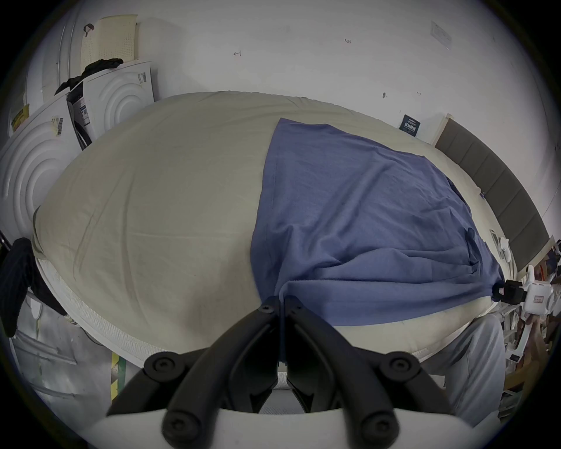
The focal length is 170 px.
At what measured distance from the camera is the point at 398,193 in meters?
0.270

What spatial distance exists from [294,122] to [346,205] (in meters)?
0.317

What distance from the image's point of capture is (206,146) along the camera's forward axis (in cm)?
28.2

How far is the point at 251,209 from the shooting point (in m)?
0.201

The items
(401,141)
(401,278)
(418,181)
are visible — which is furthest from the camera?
(401,141)

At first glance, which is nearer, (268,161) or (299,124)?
(268,161)

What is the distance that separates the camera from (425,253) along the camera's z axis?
18.7cm

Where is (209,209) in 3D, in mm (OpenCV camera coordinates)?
(-88, -19, 193)

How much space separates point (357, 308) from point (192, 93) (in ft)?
4.233

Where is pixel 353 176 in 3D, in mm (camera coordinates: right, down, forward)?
(131, -88, 273)

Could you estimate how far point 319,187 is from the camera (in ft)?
0.792

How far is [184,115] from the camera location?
41.2 centimetres

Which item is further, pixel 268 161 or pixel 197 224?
pixel 268 161

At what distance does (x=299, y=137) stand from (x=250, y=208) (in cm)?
24.1

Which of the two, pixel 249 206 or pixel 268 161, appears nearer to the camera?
pixel 249 206

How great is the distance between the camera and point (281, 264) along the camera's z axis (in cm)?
16.0

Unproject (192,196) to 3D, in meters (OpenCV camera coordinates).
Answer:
(-0.119, -0.039, 0.203)

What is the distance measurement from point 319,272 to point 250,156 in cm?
22.3

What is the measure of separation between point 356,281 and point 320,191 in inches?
5.30

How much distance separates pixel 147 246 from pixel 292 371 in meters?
0.188

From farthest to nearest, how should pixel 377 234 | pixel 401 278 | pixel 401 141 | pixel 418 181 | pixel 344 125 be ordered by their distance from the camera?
pixel 401 141 > pixel 344 125 > pixel 418 181 > pixel 377 234 > pixel 401 278

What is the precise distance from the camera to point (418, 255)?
0.606 ft

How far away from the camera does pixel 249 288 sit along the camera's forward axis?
5.69 inches
